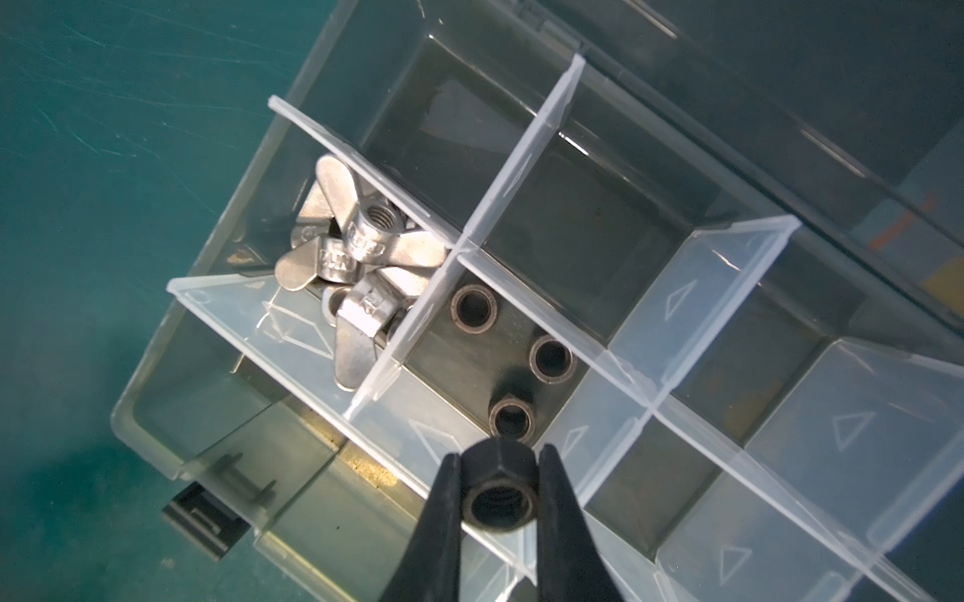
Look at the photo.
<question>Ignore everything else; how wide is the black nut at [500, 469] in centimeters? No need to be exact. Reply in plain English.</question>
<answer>Measured across, the black nut at [500, 469] comes to 2 cm.</answer>
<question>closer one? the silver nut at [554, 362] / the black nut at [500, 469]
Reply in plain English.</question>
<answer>Depth-wise, of the silver nut at [554, 362] and the black nut at [500, 469], the nearer is the black nut.</answer>
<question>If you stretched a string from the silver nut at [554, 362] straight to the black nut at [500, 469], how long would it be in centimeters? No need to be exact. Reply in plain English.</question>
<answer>The distance from the silver nut at [554, 362] to the black nut at [500, 469] is 8 cm.</answer>
